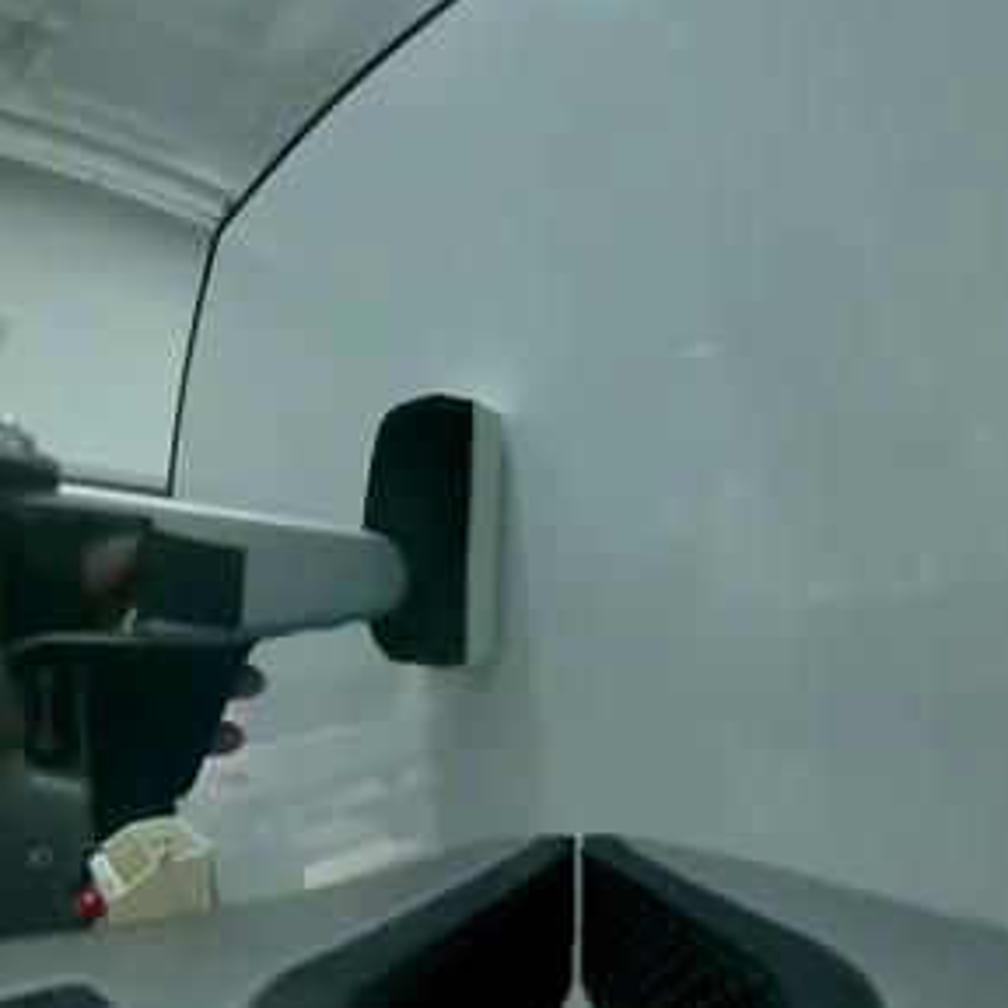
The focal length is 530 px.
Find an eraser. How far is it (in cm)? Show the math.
Location: (435, 533)
Opposite edges: (427, 666), (439, 397)
Apparent size = √((439 − 427)² + (666 − 397)²) = 269 px
True size ≈ 10.7 cm
Distance from the camera = focal length × true size / apparent size = 530 × 10.7 / 269 = 21.1 cm
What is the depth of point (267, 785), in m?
0.329
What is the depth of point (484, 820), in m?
0.209
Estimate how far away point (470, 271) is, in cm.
24.2
